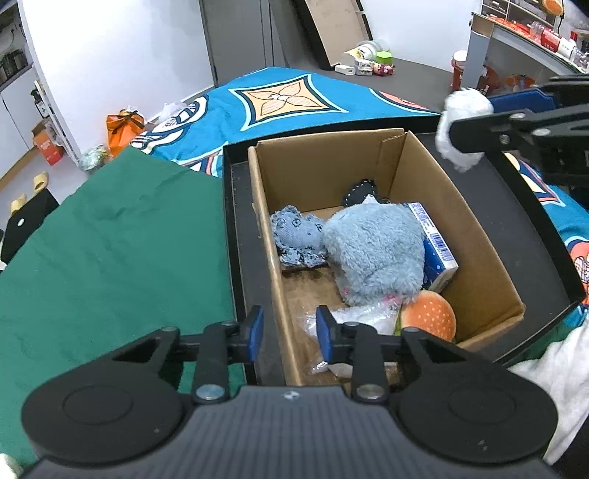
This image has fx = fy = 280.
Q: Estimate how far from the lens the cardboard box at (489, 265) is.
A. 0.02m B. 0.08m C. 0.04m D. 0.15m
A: D.
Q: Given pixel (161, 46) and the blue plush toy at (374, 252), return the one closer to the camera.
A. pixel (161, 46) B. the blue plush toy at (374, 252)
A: B.
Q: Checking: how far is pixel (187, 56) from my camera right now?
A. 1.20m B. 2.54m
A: A.
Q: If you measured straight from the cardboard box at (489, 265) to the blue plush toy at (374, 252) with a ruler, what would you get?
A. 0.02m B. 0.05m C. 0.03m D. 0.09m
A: D.
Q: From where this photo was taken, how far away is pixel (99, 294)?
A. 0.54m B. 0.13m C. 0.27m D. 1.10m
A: C.
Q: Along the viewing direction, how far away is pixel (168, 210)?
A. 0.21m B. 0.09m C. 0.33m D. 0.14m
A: C.
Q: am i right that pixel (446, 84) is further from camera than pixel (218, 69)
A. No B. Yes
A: A.
